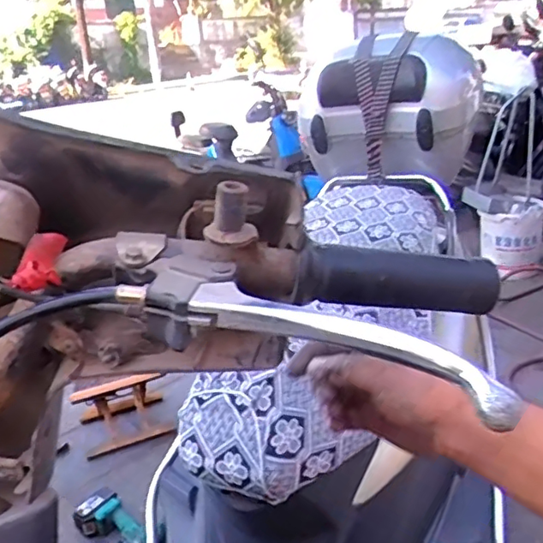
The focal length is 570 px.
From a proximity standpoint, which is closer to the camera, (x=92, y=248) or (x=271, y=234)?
(x=92, y=248)

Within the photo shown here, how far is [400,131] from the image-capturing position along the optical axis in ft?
3.895

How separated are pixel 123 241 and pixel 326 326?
0.112 meters

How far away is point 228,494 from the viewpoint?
0.705 m

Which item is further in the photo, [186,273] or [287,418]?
[287,418]

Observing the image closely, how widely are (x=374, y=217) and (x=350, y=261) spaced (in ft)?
2.497

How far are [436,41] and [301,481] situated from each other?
33.91 inches

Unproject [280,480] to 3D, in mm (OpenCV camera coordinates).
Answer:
(10, 243, 661)

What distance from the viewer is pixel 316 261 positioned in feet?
0.971

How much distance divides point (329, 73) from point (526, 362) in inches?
59.31

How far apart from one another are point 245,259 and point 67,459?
175.4cm

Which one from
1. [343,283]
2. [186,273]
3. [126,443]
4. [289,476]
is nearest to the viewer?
[186,273]

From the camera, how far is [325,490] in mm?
739

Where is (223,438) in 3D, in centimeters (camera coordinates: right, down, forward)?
(-5.7, 20.1, 68.0)

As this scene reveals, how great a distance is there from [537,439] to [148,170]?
1.158ft

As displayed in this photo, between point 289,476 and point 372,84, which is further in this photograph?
point 372,84

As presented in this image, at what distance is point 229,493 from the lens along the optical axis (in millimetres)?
702

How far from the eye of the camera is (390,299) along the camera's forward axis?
309 mm

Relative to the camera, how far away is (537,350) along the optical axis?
2.261 meters

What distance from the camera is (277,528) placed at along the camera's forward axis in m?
0.753

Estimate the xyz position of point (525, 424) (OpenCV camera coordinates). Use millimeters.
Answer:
(195, 117, 435)

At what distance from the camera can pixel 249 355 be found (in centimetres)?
31.9

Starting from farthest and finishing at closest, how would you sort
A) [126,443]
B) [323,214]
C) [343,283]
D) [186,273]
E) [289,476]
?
[126,443] → [323,214] → [289,476] → [343,283] → [186,273]
